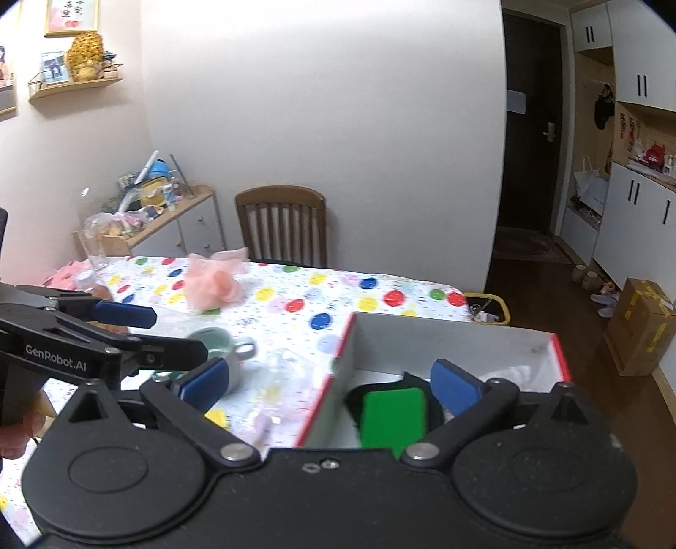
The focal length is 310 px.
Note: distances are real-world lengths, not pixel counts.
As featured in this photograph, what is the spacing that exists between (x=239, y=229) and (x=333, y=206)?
48.1 centimetres

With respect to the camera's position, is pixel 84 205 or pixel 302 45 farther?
pixel 302 45

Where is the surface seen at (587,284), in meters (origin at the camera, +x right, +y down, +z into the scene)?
(1.870, -0.030, 1.744)

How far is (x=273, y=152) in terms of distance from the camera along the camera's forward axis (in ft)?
4.03

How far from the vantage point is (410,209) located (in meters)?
1.25

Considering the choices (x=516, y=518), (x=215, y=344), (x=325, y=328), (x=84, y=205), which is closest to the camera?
(x=516, y=518)

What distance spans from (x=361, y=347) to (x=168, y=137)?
4.678 ft

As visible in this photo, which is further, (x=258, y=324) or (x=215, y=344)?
(x=258, y=324)

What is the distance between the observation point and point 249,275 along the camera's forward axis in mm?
710

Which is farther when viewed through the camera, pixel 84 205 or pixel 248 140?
pixel 248 140

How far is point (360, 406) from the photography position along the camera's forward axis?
0.39 m

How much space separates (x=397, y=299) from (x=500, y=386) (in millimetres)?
519

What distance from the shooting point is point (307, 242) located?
136.0cm

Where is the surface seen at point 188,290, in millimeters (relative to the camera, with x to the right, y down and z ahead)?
(-282, 5, 578)

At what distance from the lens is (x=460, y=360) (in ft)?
1.28

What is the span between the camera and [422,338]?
391 mm

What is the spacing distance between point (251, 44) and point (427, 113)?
2.536ft

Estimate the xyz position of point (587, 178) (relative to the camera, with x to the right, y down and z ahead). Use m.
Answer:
(2.205, -0.941, 1.916)

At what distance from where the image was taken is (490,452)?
0.169ft

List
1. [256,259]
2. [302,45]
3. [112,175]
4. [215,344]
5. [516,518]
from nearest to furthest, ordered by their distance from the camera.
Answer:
[516,518] < [215,344] < [302,45] < [112,175] < [256,259]

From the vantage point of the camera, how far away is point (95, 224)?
31.67 inches

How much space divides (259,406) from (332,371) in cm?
12.3

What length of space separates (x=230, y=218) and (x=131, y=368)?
1.41 meters
